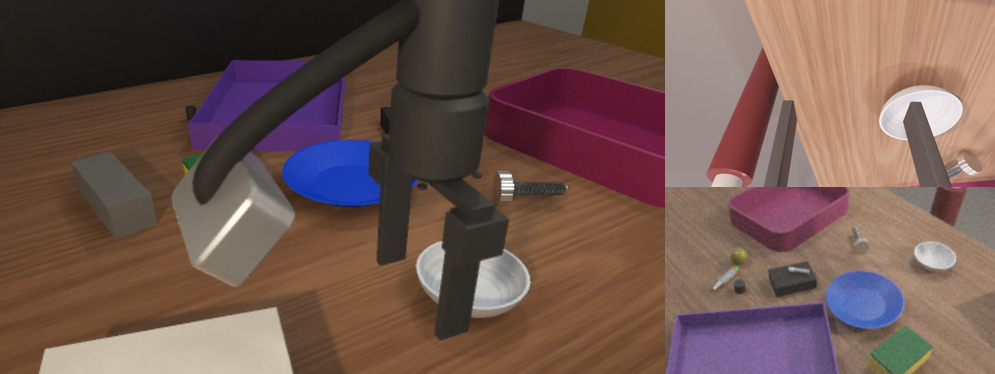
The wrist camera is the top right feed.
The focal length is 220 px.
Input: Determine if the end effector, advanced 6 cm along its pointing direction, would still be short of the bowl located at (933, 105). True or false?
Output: true
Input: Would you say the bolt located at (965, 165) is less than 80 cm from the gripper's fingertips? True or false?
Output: true
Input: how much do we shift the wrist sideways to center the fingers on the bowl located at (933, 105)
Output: 4.9 in to the right
